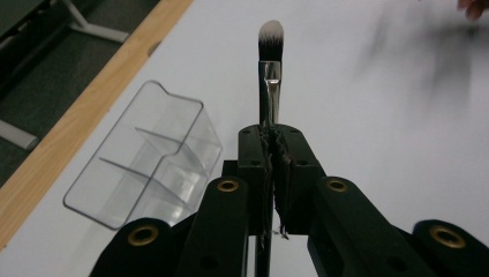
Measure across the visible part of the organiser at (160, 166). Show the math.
Real size ≈ 12.9 cm
Edges: (112, 227), (201, 102)
Size in pixels = √((201 − 112)² + (227 − 102)²) = 153 px
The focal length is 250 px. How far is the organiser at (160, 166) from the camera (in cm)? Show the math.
Distance from the camera = focal length × real size / size in pixels = 250 × 12.9 / 153 = 21.1 cm
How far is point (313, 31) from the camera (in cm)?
38.4
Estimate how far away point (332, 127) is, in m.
0.301
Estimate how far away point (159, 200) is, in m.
0.207
